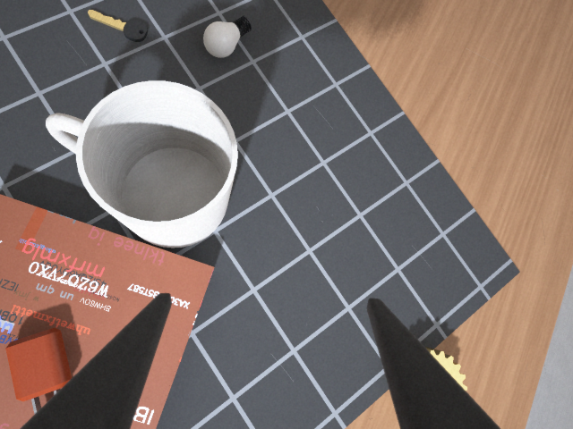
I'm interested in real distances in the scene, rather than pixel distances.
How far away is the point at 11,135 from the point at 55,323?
15.2 centimetres

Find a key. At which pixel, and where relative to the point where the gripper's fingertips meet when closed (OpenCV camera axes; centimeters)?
(127,28), offset (-13.2, -19.3, 17.8)

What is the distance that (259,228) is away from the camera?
0.295 m

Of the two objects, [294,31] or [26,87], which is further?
[294,31]

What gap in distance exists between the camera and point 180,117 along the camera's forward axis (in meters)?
0.238

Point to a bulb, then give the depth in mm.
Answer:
(225, 36), 295 mm

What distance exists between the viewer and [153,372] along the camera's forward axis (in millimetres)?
239

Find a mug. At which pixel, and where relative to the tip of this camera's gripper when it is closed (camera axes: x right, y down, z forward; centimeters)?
(155,159), offset (-10.1, -7.6, 16.0)

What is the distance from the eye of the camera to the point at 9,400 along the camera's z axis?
21.7 centimetres

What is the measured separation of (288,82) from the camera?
0.329 meters

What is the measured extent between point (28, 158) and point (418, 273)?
1.098 feet

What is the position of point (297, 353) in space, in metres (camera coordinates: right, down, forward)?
(0.009, 0.110, 0.282)

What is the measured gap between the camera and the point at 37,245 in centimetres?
23.9

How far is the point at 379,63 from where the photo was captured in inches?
14.04

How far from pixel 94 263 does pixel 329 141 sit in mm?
218

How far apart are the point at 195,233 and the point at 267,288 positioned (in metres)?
0.082

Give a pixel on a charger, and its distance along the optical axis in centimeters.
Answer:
(38, 365), 21.1 centimeters

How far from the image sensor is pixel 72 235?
24.5 cm

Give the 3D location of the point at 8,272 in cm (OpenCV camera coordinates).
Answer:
(-18.7, 3.9, 23.2)

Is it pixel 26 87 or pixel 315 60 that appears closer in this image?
pixel 26 87

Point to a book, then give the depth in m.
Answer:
[28,294], 0.232 m
